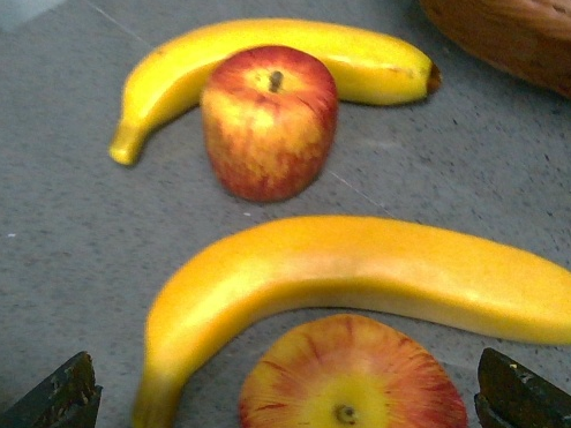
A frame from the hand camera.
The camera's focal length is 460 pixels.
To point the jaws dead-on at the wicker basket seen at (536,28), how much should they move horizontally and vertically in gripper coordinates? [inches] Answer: 5.6 to the right / 2.2 up
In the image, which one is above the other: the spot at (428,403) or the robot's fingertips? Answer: the robot's fingertips
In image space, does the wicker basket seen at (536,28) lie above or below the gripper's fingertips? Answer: above
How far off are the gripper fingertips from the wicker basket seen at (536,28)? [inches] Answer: 9.2
